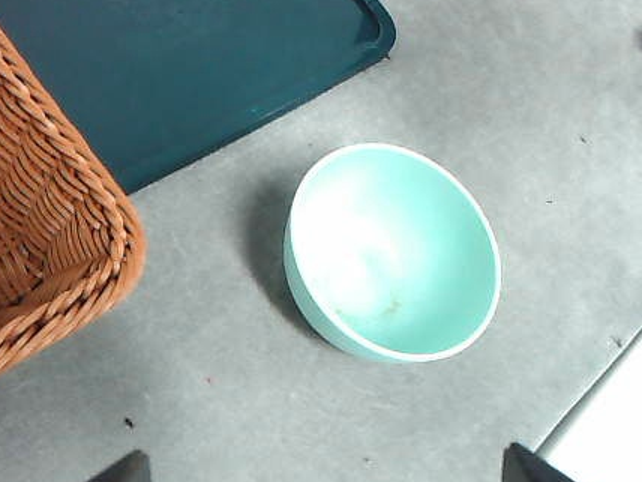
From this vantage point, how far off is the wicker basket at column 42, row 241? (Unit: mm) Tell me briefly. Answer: Estimated at 312 mm.
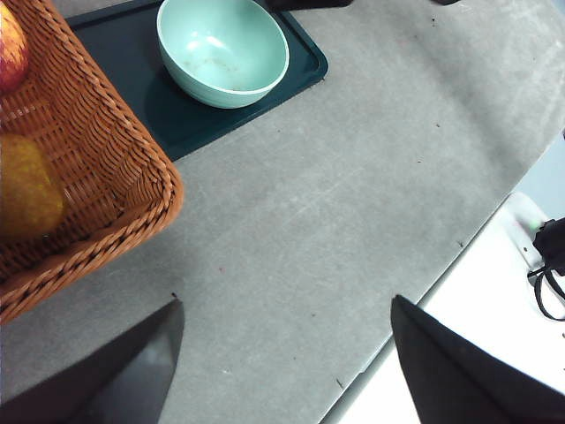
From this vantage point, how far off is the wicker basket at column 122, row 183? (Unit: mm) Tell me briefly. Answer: Estimated at 314 mm.
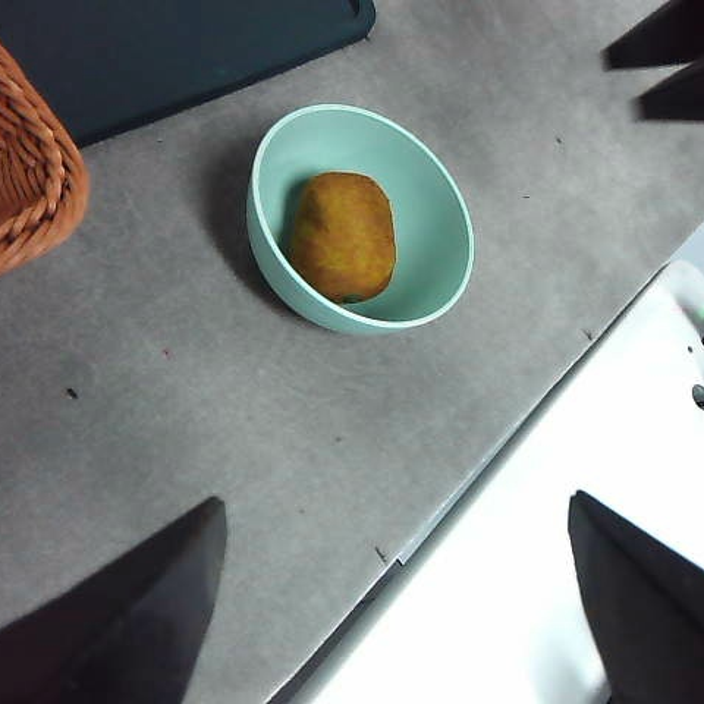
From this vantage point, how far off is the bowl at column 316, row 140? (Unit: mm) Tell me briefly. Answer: Estimated at 351 mm.
